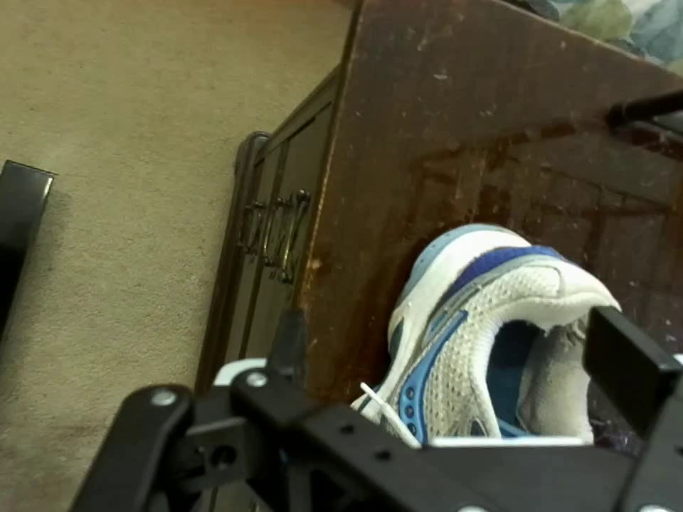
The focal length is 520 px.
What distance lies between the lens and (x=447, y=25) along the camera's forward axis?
1.091 feet

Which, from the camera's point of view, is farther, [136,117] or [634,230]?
[136,117]

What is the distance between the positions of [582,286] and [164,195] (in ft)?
3.030

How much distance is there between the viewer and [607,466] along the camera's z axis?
90 millimetres

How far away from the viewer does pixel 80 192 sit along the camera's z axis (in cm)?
98.9

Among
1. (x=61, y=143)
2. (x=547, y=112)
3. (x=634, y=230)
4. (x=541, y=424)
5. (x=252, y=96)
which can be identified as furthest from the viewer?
(x=252, y=96)

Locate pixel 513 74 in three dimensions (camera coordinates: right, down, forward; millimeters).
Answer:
(115, -122, 349)

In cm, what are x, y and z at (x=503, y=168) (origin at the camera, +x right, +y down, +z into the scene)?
(10.9, -5.9, 35.1)

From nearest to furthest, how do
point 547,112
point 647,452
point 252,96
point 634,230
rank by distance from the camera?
point 647,452 < point 547,112 < point 634,230 < point 252,96

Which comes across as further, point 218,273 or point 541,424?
point 218,273

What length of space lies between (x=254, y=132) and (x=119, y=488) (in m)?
0.957

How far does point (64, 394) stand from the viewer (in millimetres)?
1007

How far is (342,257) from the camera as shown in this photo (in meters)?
0.322

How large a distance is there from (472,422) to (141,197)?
0.914 m

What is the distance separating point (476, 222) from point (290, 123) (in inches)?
14.62

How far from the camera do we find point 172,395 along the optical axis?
0.108m

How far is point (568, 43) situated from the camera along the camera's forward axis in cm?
36.0

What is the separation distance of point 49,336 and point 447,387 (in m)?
0.953

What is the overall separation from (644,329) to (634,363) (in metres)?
0.310

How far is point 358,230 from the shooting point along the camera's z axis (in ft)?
1.061

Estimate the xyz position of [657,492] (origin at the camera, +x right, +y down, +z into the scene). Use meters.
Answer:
(0.045, 0.034, 0.073)

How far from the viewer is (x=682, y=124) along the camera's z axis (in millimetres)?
375

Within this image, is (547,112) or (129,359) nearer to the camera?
(547,112)
